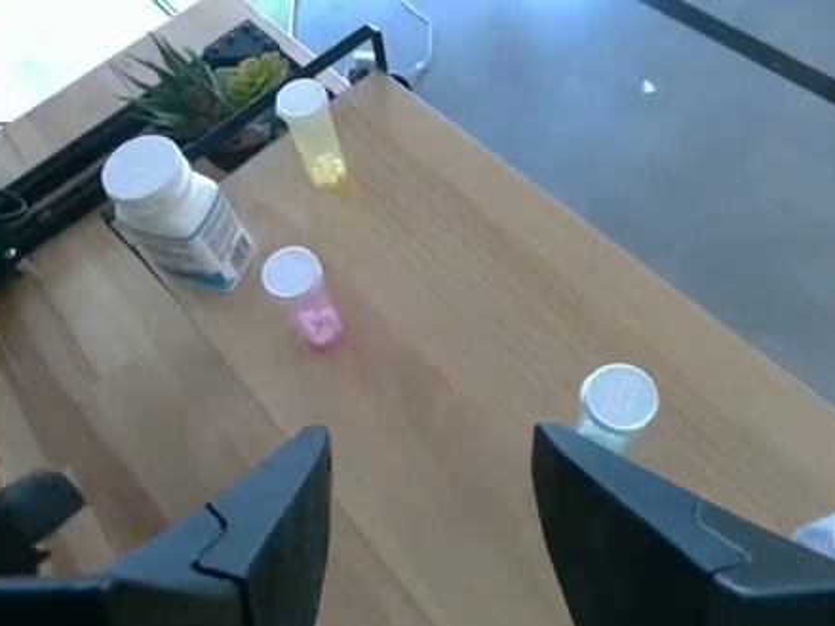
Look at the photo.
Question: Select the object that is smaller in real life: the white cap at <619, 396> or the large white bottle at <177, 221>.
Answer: white cap

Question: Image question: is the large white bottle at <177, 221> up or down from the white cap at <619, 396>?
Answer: up

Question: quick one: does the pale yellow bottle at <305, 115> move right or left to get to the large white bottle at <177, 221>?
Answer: left

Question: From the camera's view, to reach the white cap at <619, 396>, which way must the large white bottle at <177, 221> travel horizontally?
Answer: right

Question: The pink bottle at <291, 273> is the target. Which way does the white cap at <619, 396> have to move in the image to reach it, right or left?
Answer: left

